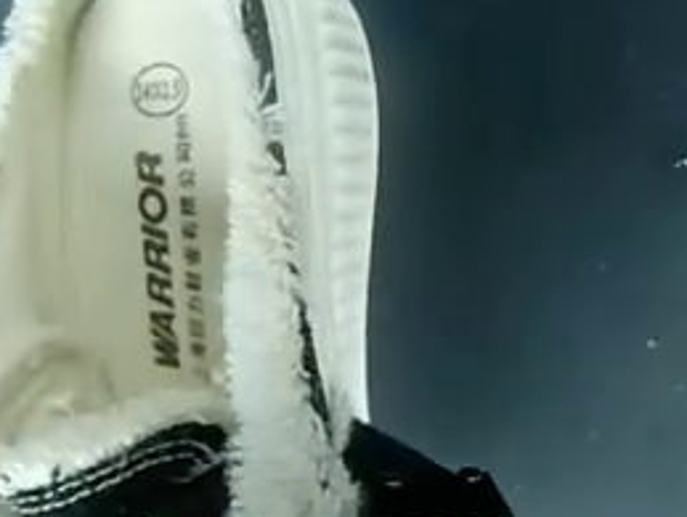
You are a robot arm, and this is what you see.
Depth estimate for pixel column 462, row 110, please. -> In this image, the depth of pixel column 462, row 110 is roughly 22.1cm.
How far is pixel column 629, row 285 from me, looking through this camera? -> Pixel column 629, row 285 lies at roughly 20.7cm from the camera.
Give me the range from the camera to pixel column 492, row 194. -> The camera is separated from pixel column 492, row 194 by 22.2cm.
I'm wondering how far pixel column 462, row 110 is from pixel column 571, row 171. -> From pixel column 571, row 171 to pixel column 462, row 110 it is 5.1cm.
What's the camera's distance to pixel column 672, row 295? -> Pixel column 672, row 295 sits 20.1cm from the camera.
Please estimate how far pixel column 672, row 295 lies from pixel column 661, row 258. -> The Euclidean distance from pixel column 672, row 295 to pixel column 661, row 258 measures 1.6cm.
